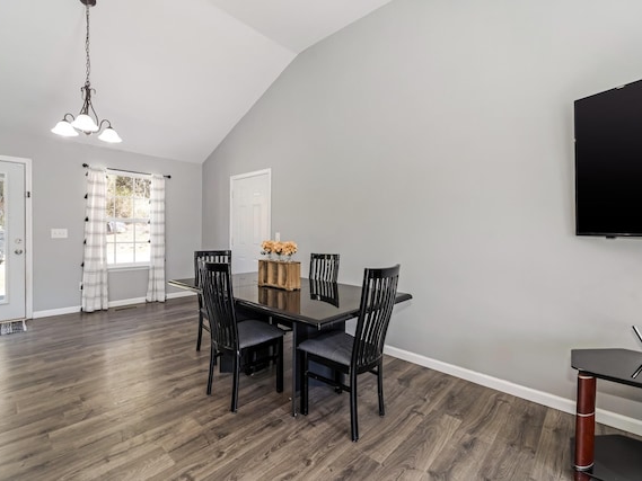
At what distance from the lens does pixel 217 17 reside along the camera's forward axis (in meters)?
3.42

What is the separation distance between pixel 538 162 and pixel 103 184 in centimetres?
543

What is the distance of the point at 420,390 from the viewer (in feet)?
8.54

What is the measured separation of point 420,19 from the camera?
3012mm

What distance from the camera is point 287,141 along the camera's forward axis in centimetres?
432

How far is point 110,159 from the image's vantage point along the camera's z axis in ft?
16.0

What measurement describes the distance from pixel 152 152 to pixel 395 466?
544 cm

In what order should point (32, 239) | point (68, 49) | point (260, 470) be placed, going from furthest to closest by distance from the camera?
point (32, 239)
point (68, 49)
point (260, 470)

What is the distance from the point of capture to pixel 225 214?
18.0 ft

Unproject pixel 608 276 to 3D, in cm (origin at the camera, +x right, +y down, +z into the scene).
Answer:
(188, 24, 218)

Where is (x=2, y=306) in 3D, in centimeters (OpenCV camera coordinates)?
(-415, 87, 400)

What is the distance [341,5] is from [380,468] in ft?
12.9

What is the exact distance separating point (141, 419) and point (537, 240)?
10.0ft

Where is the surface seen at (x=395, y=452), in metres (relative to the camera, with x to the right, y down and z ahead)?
(0.42, 1.22, 1.86)

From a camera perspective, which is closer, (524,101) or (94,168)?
(524,101)

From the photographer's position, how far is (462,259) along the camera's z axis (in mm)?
2831

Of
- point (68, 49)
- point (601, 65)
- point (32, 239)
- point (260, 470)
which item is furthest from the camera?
point (32, 239)

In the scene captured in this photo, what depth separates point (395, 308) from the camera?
3.29m

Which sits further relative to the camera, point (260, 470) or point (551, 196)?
point (551, 196)

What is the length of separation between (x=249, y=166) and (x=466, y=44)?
323 centimetres

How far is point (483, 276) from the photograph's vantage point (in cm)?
272

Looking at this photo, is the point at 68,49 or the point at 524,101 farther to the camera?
the point at 68,49

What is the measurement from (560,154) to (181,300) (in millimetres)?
5506
